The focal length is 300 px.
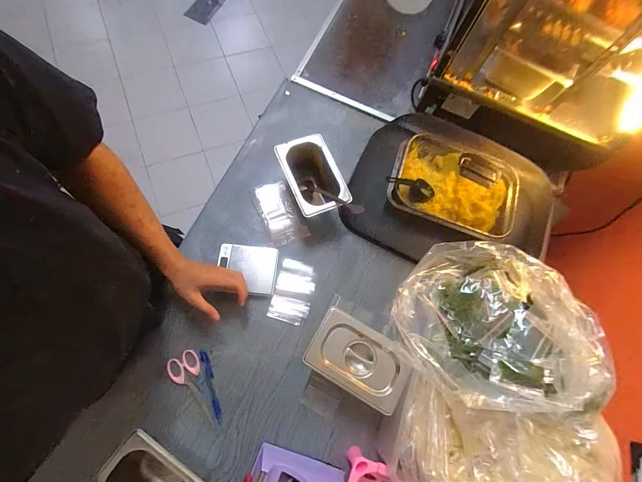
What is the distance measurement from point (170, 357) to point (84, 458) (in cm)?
18.9

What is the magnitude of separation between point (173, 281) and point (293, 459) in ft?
1.272

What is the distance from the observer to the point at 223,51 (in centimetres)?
226.1

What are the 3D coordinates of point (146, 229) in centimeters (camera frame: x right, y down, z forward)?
(-28.3, -1.9, 49.1)

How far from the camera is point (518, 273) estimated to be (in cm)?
54.2

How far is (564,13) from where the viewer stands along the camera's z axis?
59.9 cm

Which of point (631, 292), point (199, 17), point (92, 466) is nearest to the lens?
point (92, 466)

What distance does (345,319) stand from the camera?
0.563 metres

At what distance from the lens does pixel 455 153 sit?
0.767m

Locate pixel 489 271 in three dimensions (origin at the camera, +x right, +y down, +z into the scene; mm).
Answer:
(310, 56, 560)

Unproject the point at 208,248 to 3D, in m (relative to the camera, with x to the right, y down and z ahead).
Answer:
(-0.261, 0.017, 0.708)

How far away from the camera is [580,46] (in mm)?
608

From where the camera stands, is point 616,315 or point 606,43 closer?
point 606,43

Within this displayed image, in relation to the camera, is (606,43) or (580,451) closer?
(580,451)

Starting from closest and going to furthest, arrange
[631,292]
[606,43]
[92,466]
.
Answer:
[92,466] < [606,43] < [631,292]

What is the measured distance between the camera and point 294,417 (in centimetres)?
59.3

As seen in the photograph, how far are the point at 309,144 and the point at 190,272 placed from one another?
0.371 meters

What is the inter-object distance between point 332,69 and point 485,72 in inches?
18.27

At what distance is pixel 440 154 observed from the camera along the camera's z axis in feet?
2.560

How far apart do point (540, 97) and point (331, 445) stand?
87.1 centimetres

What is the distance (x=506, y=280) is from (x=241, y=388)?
1.801ft

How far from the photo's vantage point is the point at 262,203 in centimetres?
72.7

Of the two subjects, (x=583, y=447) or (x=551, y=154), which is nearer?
(x=583, y=447)
